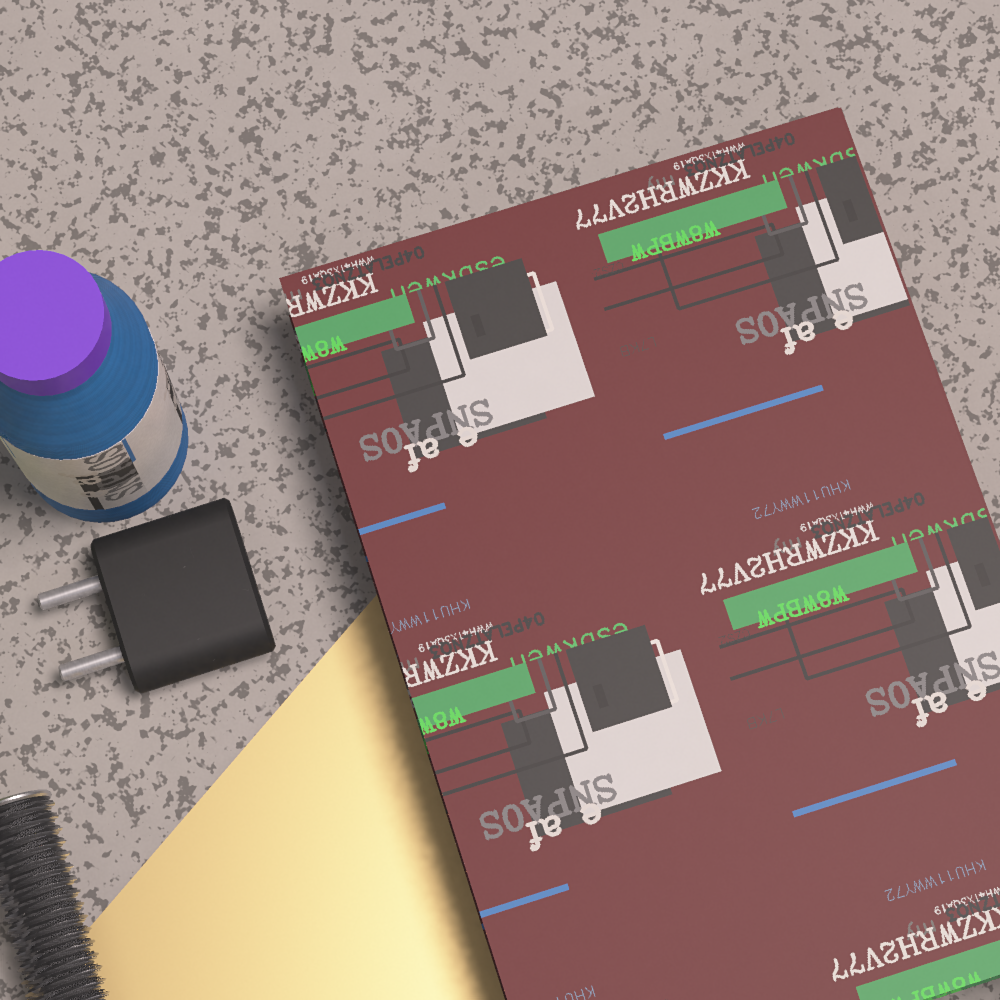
Distance of the charger at (x=173, y=598) from the lens in centimetres? Answer in JSON. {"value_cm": 75.4}
camera to the bottle at (x=84, y=391) distance pls
[centimetres] Answer in JSON. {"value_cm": 68.5}
If you measured straight from the charger at (x=173, y=598) to the bottle at (x=84, y=391) with a ruler, what would you get in centimetres? Answer in JSON. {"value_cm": 8.6}
Say the depth of the point at (x=128, y=758). [centimetres] Answer in JSON. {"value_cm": 76.1}
how far the point at (x=363, y=8) from the point at (x=529, y=580)
[centimetres] Answer in JSON. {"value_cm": 17.1}
Depth of the point at (x=96, y=503) from the viewer in centimetres? Answer in JSON. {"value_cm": 75.4}
The point at (x=991, y=325) closer than 170 cm to the lens? Answer in JSON. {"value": true}
Tell me how far into the scene the point at (x=363, y=8) sits, measured from the camera. [centimetres] Answer in JSON. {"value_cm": 80.6}
